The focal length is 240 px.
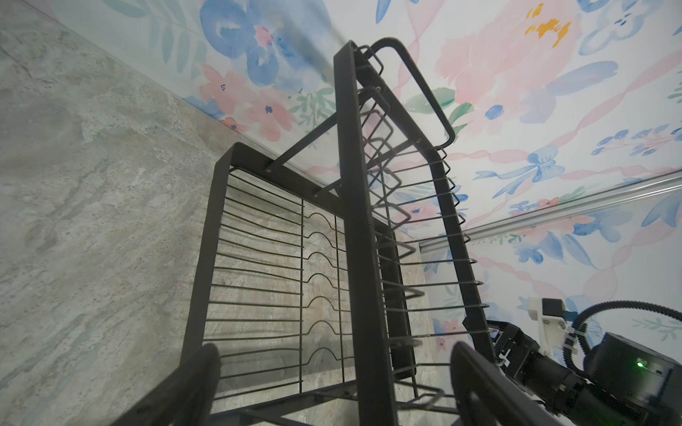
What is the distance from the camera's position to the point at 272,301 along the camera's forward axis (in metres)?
0.352

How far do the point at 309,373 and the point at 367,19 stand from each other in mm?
456

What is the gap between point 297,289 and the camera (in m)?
0.394

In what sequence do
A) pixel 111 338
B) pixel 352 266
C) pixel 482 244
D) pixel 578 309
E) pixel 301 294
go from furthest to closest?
pixel 482 244
pixel 578 309
pixel 301 294
pixel 111 338
pixel 352 266

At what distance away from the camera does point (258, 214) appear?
14.81 inches

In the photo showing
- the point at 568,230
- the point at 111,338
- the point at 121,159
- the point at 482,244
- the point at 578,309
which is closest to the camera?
the point at 111,338

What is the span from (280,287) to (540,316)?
43.2 centimetres

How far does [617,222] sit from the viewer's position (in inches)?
24.43

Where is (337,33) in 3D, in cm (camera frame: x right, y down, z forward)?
(0.2, -21.4, 29.3)

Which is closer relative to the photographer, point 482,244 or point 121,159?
point 121,159

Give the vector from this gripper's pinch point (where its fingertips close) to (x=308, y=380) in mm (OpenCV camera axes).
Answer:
(-41, 176, 265)

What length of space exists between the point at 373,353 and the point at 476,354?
42 millimetres

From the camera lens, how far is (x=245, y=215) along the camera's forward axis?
0.357 m

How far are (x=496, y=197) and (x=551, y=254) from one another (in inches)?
9.27

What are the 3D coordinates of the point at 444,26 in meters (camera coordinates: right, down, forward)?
(0.134, -0.222, 0.294)

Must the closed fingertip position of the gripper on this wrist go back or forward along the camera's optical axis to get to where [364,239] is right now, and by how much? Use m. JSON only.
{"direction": "forward", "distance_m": 0.034}

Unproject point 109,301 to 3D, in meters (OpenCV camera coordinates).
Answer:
(-0.211, 0.071, 0.222)

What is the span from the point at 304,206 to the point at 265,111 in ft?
0.551

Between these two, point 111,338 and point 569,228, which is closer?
point 111,338

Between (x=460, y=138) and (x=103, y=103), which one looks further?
(x=460, y=138)

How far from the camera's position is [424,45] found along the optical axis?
1.024 feet

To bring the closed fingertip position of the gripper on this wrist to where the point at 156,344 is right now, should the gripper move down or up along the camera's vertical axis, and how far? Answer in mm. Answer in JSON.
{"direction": "down", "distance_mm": 66}

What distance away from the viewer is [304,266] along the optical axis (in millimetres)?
415

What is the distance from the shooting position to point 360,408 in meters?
0.104

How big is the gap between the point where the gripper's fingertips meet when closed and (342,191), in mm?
84

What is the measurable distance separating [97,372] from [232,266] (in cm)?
14.8

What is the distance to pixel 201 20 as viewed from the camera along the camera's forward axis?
0.896 ft
